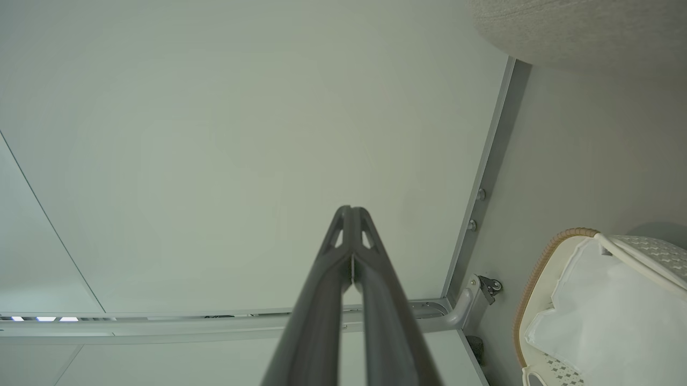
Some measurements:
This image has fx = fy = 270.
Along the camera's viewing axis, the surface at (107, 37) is 49.5 cm out.
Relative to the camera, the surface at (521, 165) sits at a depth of 64.3 cm.
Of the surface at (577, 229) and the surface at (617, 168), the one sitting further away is the surface at (617, 168).
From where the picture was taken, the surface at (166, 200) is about 66.4 cm away.
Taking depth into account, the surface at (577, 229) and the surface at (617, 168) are 18.1 cm apart.
